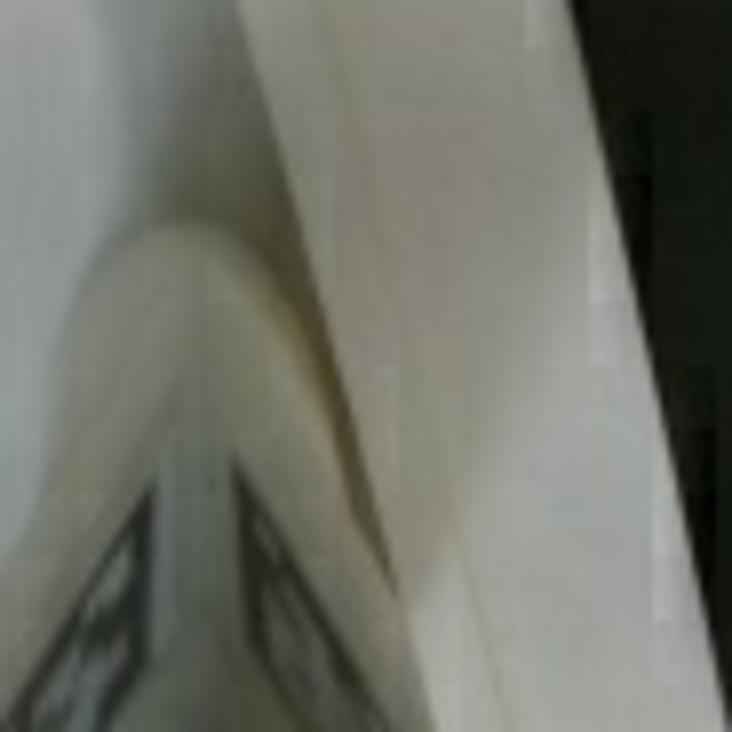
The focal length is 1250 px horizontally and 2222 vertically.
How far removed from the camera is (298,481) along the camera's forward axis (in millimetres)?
109

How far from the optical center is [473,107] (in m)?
0.117

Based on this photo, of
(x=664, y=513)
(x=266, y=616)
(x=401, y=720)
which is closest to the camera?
(x=266, y=616)

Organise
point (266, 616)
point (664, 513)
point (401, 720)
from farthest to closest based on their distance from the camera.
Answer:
point (664, 513)
point (401, 720)
point (266, 616)

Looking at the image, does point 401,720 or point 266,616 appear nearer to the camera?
point 266,616

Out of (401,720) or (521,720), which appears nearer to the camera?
(401,720)

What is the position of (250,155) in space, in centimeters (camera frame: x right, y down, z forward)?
(-1.3, -1.3, 14.1)

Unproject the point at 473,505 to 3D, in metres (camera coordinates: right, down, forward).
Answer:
(0.010, 0.008, 0.124)

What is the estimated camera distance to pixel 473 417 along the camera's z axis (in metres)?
0.122

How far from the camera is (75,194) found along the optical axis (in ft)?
0.456

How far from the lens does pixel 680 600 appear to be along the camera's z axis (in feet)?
0.422

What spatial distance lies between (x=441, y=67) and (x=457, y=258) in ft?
0.034

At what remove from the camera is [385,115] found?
11.6cm

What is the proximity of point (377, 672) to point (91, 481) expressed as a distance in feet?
0.089

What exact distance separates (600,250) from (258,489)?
4.1cm

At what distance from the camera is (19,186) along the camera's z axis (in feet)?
0.453

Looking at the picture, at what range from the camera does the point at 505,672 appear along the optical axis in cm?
12.7

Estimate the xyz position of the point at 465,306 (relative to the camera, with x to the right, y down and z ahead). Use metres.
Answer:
(0.009, -0.003, 0.121)

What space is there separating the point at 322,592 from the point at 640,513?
4.1 cm

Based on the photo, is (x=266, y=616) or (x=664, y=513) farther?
(x=664, y=513)

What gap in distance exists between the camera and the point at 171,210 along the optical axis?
0.462ft

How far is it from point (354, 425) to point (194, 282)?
18 millimetres
